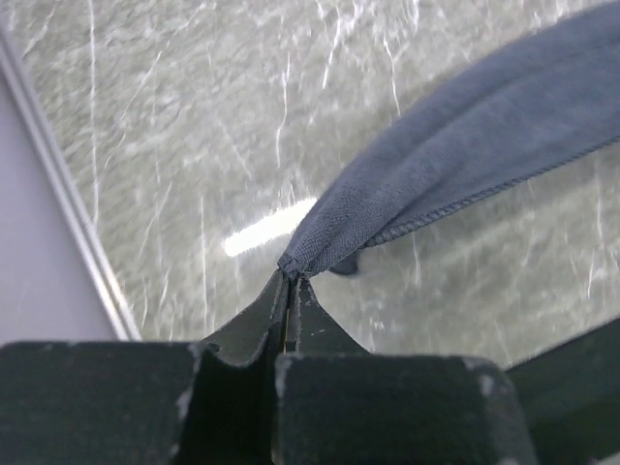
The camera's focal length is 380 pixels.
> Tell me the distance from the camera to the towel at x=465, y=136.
29 centimeters
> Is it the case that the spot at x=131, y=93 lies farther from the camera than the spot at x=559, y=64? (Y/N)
Y
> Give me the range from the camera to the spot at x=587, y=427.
39 centimeters
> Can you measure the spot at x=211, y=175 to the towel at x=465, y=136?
27 centimeters
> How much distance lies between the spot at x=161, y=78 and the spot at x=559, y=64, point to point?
40 centimeters
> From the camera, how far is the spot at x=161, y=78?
44 centimeters
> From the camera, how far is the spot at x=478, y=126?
30 centimeters
